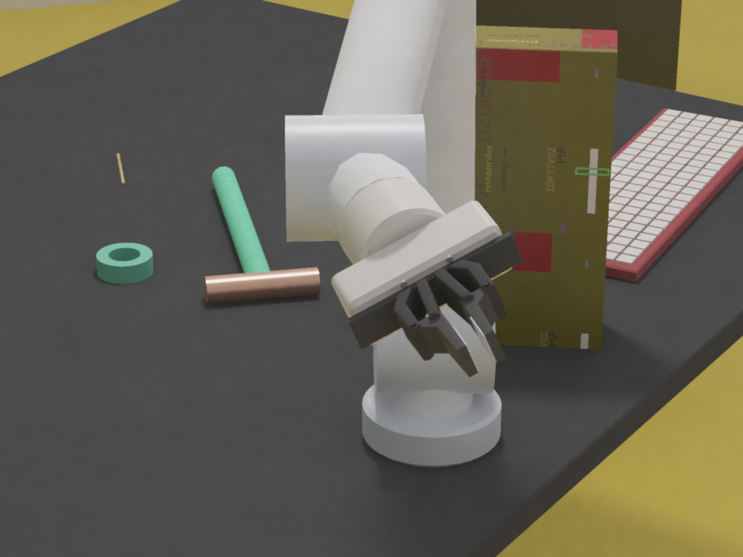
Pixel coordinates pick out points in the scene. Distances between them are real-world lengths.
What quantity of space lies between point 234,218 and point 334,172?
724 mm

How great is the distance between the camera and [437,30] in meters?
1.631

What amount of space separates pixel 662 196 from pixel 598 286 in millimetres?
338

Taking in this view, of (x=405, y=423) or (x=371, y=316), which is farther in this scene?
(x=405, y=423)

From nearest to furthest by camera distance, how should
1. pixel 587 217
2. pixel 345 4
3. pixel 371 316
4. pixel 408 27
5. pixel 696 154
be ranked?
pixel 371 316 → pixel 408 27 → pixel 587 217 → pixel 696 154 → pixel 345 4

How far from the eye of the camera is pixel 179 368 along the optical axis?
6.492ft

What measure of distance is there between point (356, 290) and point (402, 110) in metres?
0.198

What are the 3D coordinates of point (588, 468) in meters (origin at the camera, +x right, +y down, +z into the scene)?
(0.186, 0.163, 1.863)

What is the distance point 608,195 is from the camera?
1945 mm

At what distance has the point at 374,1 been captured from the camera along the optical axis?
5.299 ft

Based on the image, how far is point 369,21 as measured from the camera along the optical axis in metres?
1.602

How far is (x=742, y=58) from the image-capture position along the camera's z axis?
5007 millimetres

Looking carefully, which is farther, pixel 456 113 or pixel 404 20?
pixel 456 113

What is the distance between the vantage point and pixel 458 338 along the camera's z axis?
1.348 meters

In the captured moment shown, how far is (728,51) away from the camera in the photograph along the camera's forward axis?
5052 mm

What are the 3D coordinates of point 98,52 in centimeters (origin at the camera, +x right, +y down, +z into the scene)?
(-34.5, -28.6, 274.2)

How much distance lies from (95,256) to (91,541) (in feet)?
1.754
